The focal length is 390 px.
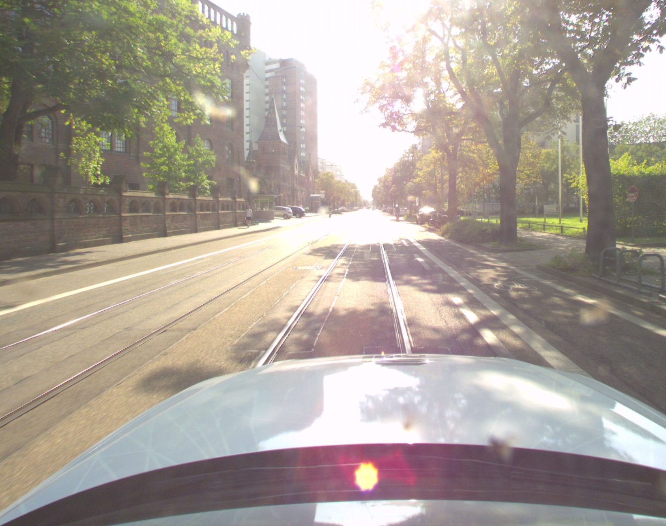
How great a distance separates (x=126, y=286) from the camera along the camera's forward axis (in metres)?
8.86

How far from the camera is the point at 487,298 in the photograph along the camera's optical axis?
21.1 feet

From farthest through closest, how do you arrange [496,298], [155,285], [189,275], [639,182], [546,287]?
[639,182]
[189,275]
[155,285]
[546,287]
[496,298]

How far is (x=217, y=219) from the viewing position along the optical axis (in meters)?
28.2

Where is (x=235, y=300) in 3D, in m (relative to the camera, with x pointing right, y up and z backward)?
(-1.58, -0.58, -7.13)

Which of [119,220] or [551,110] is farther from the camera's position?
[119,220]

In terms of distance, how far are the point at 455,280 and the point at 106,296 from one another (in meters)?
6.52

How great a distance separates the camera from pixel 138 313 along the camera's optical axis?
6400mm

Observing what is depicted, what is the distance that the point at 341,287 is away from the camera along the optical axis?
7832 millimetres

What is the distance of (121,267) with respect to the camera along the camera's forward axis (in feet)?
40.0

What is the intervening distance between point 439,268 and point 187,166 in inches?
926

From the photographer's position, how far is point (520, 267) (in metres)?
10.0

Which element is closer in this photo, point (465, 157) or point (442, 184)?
point (465, 157)

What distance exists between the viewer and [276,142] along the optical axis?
6252 centimetres

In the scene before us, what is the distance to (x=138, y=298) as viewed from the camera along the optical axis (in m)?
7.47

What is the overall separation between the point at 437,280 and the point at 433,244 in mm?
8551

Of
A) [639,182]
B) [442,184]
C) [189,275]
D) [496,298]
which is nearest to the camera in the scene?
[496,298]

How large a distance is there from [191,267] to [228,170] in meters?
34.8

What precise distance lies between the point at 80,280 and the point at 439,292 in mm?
8321

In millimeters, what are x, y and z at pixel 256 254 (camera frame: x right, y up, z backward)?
(-2479, 338, -13979)

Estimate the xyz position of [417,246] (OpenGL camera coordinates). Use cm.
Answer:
(339, 62, -1529)

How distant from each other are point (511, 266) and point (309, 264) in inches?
218

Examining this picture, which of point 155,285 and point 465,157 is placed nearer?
point 155,285
